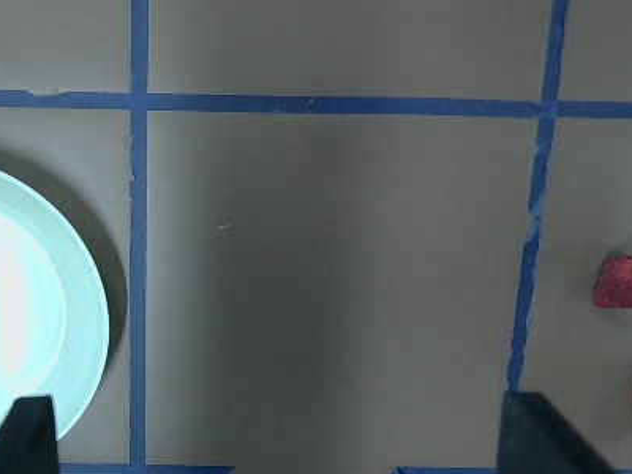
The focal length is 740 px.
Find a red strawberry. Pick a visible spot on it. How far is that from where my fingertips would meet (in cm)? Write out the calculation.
Where the fingertips would meet: at (275, 414), depth ≈ 15.9 cm
Red strawberry: at (629, 282), depth ≈ 42.6 cm
Forward = object depth - fingertip depth = 42.6 - 15.9 = 26.7 cm
Right of the fingertips ≈ 22.4 cm
Down from the fingertips ≈ -1.2 cm
Total distance = √(forward² + right² + down²) = √(26.7² + 22.4² + (-1.2)²) = 34.9 cm
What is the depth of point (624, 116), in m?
0.431
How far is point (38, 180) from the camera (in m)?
0.434
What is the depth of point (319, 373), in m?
0.464
